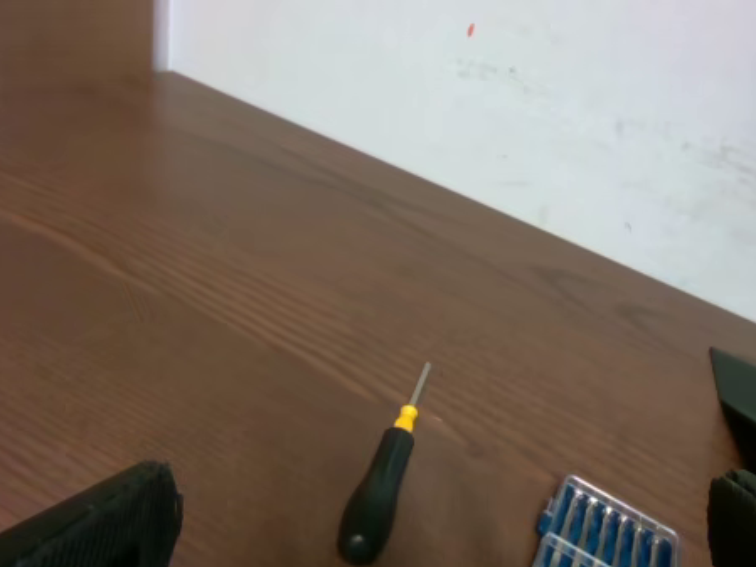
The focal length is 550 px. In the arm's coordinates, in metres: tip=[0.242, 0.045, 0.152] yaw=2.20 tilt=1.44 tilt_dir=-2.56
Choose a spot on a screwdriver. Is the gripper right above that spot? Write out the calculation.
Screwdriver: pixel (372, 502)
Spot straight below the gripper: below the picture
Offset right in the picture: about 0.010 m
Offset up in the picture: about 0.102 m
Picture right, in the arm's axes = (cos(yaw), sin(yaw)) = (cos(2.20), sin(2.20)) = (-0.589, 0.808)
Picture up, in the arm's axes = (-sin(yaw), cos(yaw)) = (-0.808, -0.589)
Move = offset right * picture right + offset up * picture up = 0.010 * (-0.589, 0.808) + 0.102 * (-0.808, -0.589) = (-0.088, -0.052) m
New position = tip + move = (0.242, 0.045) + (-0.088, -0.052) = (0.154, -0.007) m
Length of the move = sqrt((-0.088)^2 + (-0.052)^2) = 0.102 m
Lined up (within 0.02 m)? 0.102 >= 0.02, so no
